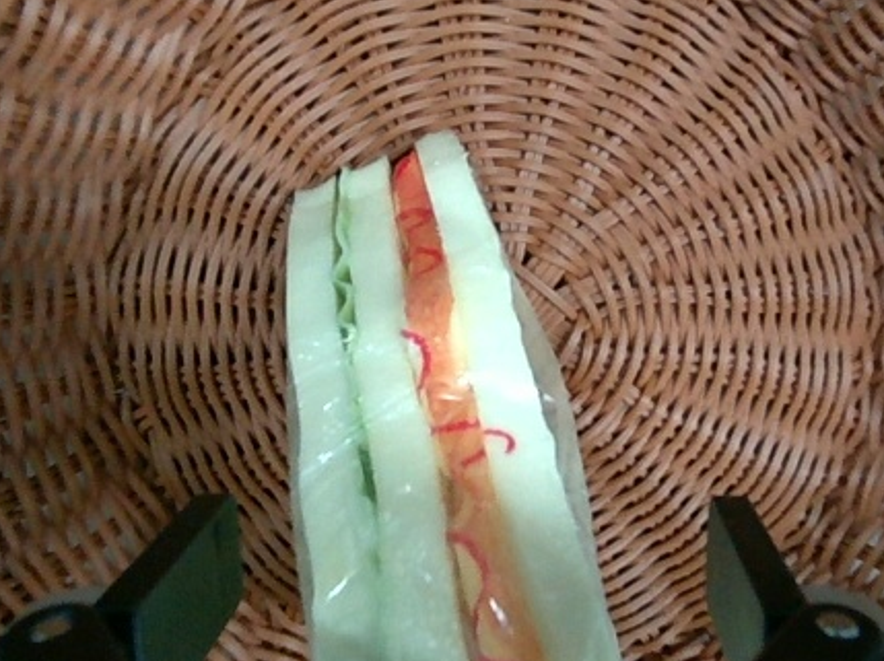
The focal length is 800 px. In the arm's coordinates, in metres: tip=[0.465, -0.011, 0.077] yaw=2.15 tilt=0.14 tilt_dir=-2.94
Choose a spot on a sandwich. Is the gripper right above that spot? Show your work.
Sandwich: at (431, 454)
Where the gripper would land: (479, 513)
Offset right in the image ≈ -0.008 m
Offset up in the image ≈ 0.016 m
Image right, in the arm's axes = (cos(yaw), sin(yaw)) = (cos(2.15), sin(2.15)) = (-0.547, 0.837)
Image up, in the arm's axes = (-sin(yaw), cos(yaw)) = (-0.837, -0.547)
Move = offset right × image right + offset up × image up = -0.008 × (-0.547, 0.837) + 0.016 × (-0.837, -0.547) = (-0.009, -0.015) m
Goal = tip + move = (0.465, -0.011) + (-0.009, -0.015) = (0.456, -0.026) m
Distance to move = √((-0.009)² + (-0.015)²) = 0.017 m
Lined up (within 0.02 m)? 0.017 < 0.02, so yes
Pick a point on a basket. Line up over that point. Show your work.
Basket: at (804, 163)
Where the gripper would land: (479, 513)
Offset right in the image ≈ 0.091 m
Offset up in the image ≈ 0.077 m
Image right, in the arm's axes = (cos(yaw), sin(yaw)) = (cos(2.15), sin(2.15)) = (-0.547, 0.837)
Image up, in the arm's axes = (-sin(yaw), cos(yaw)) = (-0.837, -0.547)
Move = offset right × image right + offset up × image up = 0.091 × (-0.547, 0.837) + 0.077 × (-0.837, -0.547) = (-0.114, 0.034) m
Goal = tip + move = (0.465, -0.011) + (-0.114, 0.034) = (0.351, 0.023) m
Distance to move = √((-0.114)² + 0.034²) = 0.119 m
Already lined up (within 0.02 m)? 0.119 ≥ 0.02, so no
